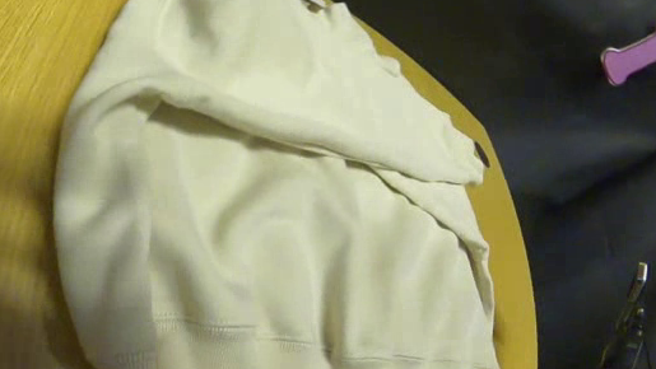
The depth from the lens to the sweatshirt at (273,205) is 222 mm.
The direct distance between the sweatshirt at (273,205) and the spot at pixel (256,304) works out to 64 mm.
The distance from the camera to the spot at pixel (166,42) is 223 mm.
